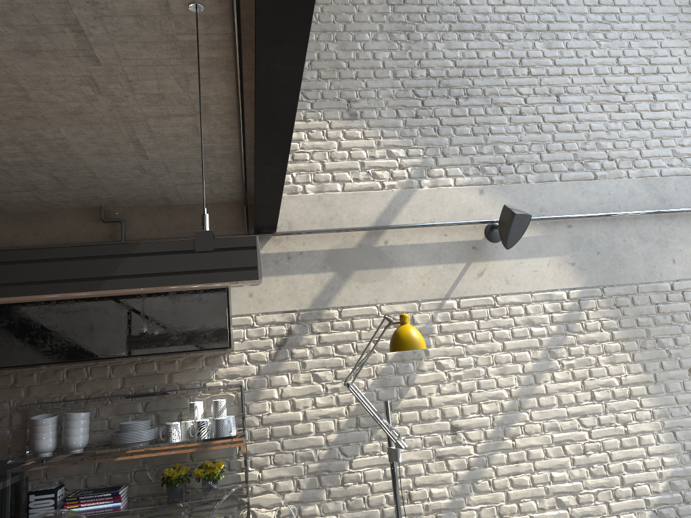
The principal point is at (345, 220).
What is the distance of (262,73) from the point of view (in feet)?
5.90

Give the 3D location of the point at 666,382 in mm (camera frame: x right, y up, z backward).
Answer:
(2232, -1127, -4154)

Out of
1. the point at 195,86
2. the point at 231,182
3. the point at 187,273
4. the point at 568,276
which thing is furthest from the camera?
the point at 568,276

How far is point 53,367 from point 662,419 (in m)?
3.99

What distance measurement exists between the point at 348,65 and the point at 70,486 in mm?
3244

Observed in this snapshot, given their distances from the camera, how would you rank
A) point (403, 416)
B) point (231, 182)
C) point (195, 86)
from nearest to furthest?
point (195, 86), point (231, 182), point (403, 416)

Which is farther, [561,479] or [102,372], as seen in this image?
[561,479]

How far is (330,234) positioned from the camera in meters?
4.04

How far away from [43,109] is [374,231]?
2263 millimetres

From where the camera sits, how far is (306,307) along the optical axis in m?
3.90

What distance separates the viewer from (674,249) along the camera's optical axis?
14.4 ft

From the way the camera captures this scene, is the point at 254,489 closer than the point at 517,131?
Yes

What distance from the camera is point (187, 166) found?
3211mm

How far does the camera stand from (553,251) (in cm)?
425

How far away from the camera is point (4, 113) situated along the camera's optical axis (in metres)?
2.39

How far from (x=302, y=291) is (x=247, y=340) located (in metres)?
0.47

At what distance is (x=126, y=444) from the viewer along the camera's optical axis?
331cm

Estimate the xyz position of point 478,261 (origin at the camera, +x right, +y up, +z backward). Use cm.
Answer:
(92, -29, -415)

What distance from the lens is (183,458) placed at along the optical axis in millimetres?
3560

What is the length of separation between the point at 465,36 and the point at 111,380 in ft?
11.4

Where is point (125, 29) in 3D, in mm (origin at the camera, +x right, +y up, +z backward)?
(-698, 605, -1892)

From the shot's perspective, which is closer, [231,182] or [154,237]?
[231,182]

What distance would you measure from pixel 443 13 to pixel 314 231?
6.59 feet
